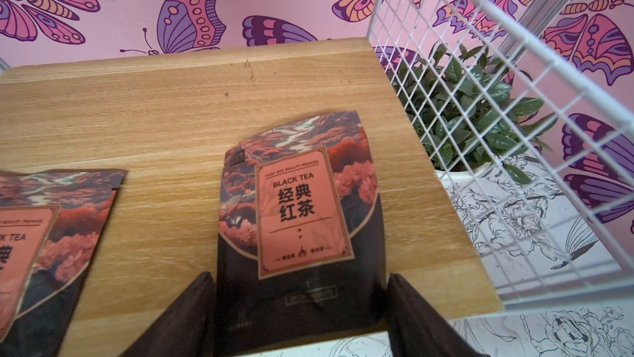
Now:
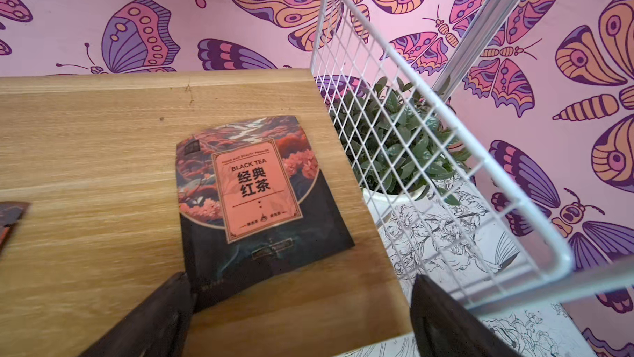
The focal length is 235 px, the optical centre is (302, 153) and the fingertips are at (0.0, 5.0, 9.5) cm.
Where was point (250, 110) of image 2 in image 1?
[309, 84]
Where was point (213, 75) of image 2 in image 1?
[269, 49]
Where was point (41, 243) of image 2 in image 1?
[141, 204]
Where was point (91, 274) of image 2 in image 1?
[184, 234]
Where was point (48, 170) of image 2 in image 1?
[138, 142]
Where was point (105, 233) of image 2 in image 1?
[190, 199]
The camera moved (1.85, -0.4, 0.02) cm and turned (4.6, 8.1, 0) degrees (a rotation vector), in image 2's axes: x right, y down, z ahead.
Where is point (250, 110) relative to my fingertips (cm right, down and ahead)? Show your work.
In image 1: (309, 84)
Lens distortion: small
Corrected for the turn = (309, 84) rotated by (-4.6, -8.1, 0) degrees = (276, 104)
Disparity in x = 276 - 250 = 26 px
Pixels from centre = 276 - 302 = -26 px
Depth = (focal length * move right - pixels from centre * move ahead) / disparity = (235 * 1.85 - (-26) * 0.02) / 26 = (434.75 - (-0.52)) / 26 = 435.27 / 26 = 16.7 cm
Right of the camera: about -3.7 cm
Down from the camera: about -2.9 cm
From the fingertips = (right, down, depth) - fingertips = (-3.7, -2.9, 16.7) - (0.0, 5.0, 9.5) = (-3.7, -7.9, 7.2) cm
Would the fingertips close on that exact spot? no
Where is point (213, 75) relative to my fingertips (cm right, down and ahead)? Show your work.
In image 1: (269, 49)
Lens distortion: small
Corrected for the turn = (269, 49) rotated by (-4.6, -8.1, 0) degrees = (236, 68)
Disparity in x = 236 - 213 = 23 px
Pixels from centre = 236 - 302 = -66 px
Depth = (focal length * move right - pixels from centre * move ahead) / disparity = (235 * 1.85 - (-66) * 0.02) / 23 = (434.75 - (-1.32)) / 23 = 436.07 / 23 = 19.0 cm
Right of the camera: about -7.1 cm
Down from the camera: about -5.9 cm
From the fingertips = (right, down, depth) - fingertips = (-7.1, -5.9, 19.0) - (0.0, 5.0, 9.5) = (-7.1, -10.9, 9.5) cm
Would the fingertips close on that exact spot? no
